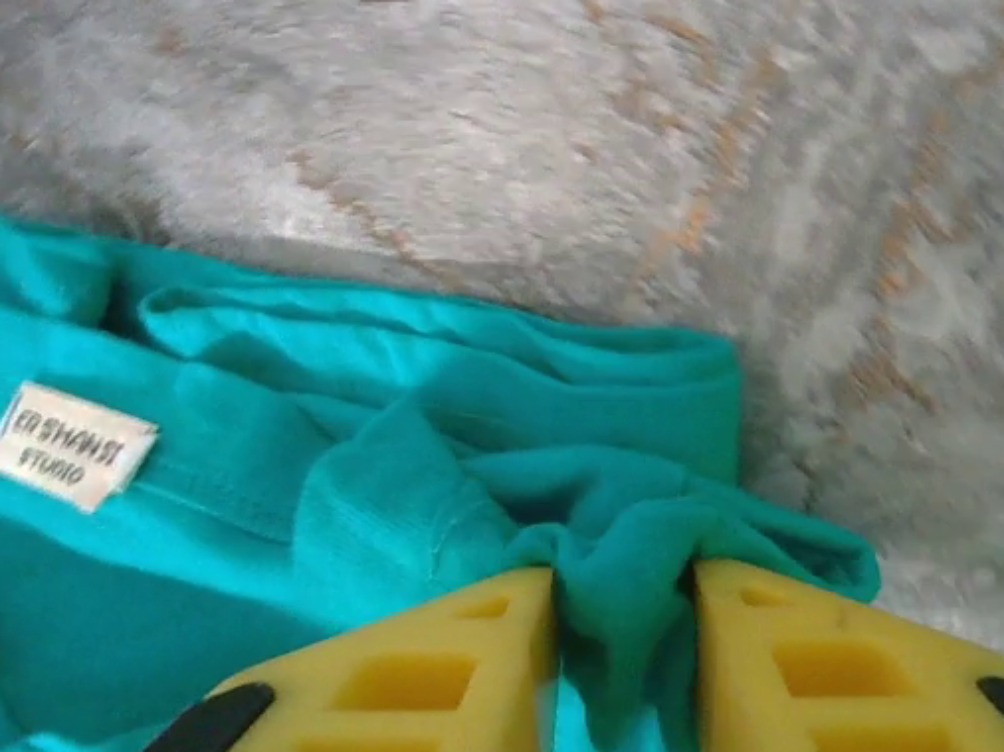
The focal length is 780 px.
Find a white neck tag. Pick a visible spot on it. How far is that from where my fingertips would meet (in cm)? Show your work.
Where the fingertips would meet: at (625, 600), depth ≈ 9.3 cm
White neck tag: at (70, 444), depth ≈ 12.7 cm
Forward = object depth - fingertip depth = 12.7 - 9.3 = 3.4 cm
Right of the fingertips ≈ -9.2 cm
Down from the fingertips ≈ -1.3 cm
Total distance = √(forward² + right² + down²) = √(3.4² + (-9.2)² + (-1.3)²) = 9.9 cm
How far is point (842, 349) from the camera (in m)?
0.10
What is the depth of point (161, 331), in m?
0.14
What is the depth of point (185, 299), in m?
0.14
